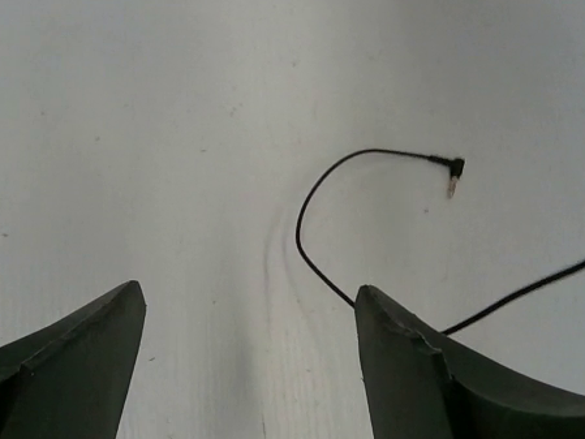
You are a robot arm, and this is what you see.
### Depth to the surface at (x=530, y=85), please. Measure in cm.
37.6 cm

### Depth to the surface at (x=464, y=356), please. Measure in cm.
9.5 cm

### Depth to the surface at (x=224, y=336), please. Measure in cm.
29.3 cm

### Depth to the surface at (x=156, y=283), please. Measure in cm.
29.5 cm

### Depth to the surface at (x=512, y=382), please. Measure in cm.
8.2 cm

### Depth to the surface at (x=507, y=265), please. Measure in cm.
33.3 cm

